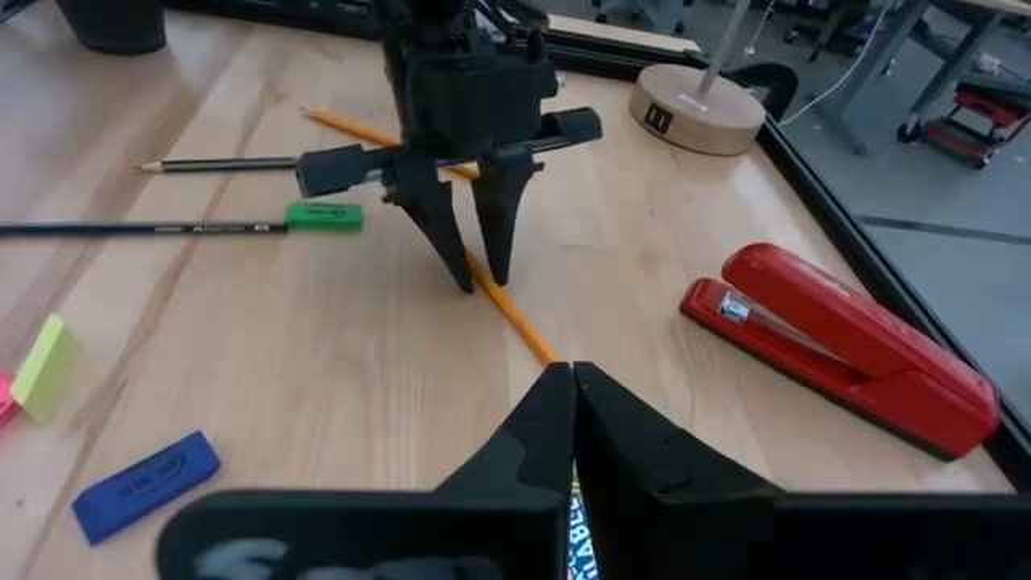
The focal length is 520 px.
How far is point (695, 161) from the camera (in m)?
0.51
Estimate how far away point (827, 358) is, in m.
0.32
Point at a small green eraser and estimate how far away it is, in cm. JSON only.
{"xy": [324, 215], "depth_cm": 34.9}
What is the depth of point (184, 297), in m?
0.29
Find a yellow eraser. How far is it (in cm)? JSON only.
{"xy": [45, 358], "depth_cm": 23.5}
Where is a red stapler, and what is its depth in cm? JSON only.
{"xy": [838, 347], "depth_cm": 30.7}
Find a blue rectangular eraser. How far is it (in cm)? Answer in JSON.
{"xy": [145, 480], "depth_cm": 21.6}
